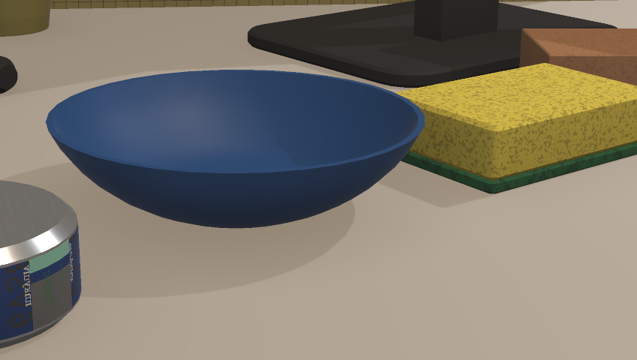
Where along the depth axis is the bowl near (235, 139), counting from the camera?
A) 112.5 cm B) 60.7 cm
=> B) 60.7 cm
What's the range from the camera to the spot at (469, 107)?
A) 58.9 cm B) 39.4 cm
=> A) 58.9 cm
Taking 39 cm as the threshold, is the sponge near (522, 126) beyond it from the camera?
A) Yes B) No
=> A) Yes
